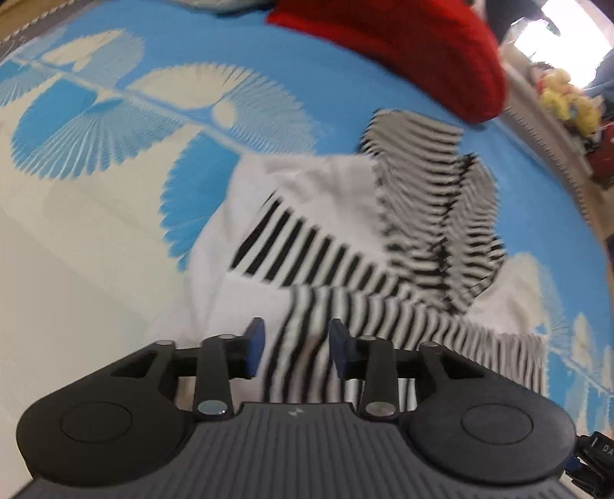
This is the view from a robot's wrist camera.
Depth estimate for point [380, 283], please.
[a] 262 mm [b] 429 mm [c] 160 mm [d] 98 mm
a
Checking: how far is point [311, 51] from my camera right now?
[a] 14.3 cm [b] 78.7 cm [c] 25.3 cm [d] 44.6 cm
d
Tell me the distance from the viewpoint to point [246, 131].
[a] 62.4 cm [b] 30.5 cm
b
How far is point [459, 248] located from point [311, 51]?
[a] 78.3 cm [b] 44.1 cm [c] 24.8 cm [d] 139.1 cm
b
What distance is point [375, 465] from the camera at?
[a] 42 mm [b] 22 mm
a
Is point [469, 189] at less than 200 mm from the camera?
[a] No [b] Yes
a
